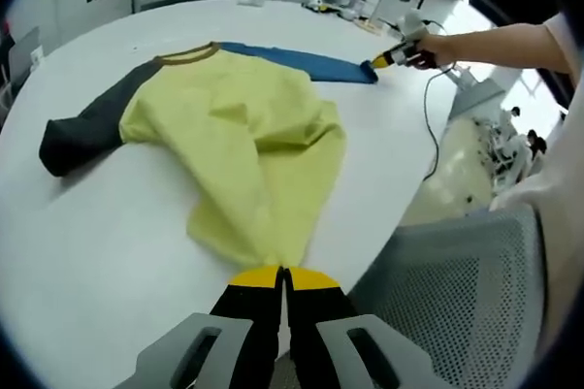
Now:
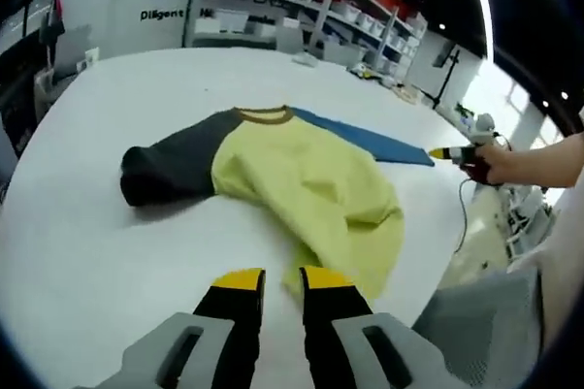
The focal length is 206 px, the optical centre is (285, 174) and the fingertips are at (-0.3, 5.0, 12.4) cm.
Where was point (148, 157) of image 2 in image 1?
[60, 126]
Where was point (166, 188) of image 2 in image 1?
[75, 150]
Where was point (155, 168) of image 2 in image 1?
[65, 134]
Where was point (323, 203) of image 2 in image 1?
[230, 128]
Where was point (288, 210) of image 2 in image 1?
[183, 144]
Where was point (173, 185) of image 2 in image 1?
[82, 145]
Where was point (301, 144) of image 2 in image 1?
[219, 74]
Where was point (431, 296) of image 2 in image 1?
[390, 235]
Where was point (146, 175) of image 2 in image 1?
[57, 142]
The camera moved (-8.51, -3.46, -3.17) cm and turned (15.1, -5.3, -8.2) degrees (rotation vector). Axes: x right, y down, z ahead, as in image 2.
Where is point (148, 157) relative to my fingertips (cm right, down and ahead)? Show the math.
Match in image 1: (60, 126)
Lens distortion: too large to triangulate
Depth ≈ 18.2 cm
Right of the camera ≈ -14.4 cm
Down from the camera ≈ -1.7 cm
Offset = (right, down, depth) − fingertips = (-14.4, -1.7, 18.2) − (-0.3, 5.0, 12.4) = (-14.1, -6.7, 5.8) cm
Would closing now pinch that exact spot? no
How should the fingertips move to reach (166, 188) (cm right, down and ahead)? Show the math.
Match in image 1: (75, 150)
Lens distortion: too large to triangulate
Depth ≈ 19.1 cm
Right of the camera ≈ -12.5 cm
Down from the camera ≈ 1.5 cm
Offset = (right, down, depth) − fingertips = (-12.5, 1.5, 19.1) − (-0.3, 5.0, 12.4) = (-12.2, -3.5, 6.7) cm
Would closing now pinch that exact spot? no
